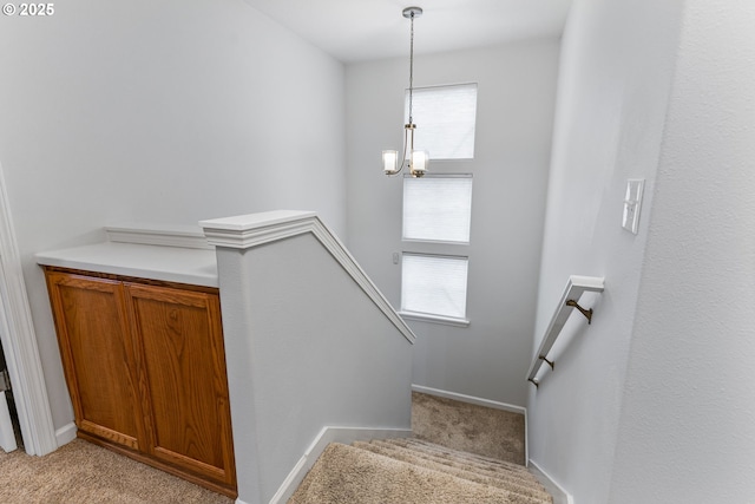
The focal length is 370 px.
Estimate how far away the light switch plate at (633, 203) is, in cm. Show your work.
Opposite edges: (636, 178), (628, 231)
Real size ~ 13.7 cm
Size in pixels = sqrt((636 - 628)**2 + (231 - 178)**2) = 54 px
Distance from the camera = focal length * real size / size in pixels = 370 * 13.7 / 54 = 93.9 cm
